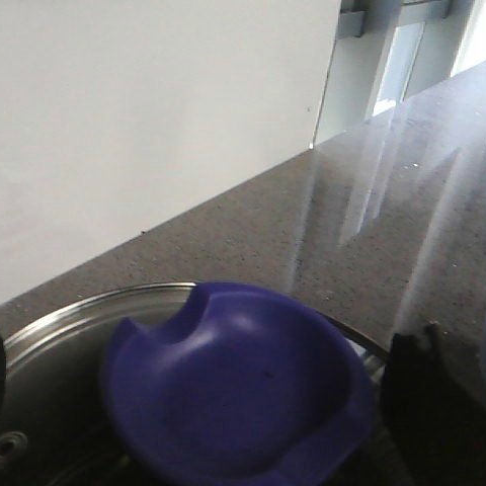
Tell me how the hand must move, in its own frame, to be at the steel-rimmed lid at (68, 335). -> Left 4.8 cm, down 3.4 cm, forward 6.5 cm
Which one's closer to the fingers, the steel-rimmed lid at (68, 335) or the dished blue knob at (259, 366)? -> The dished blue knob
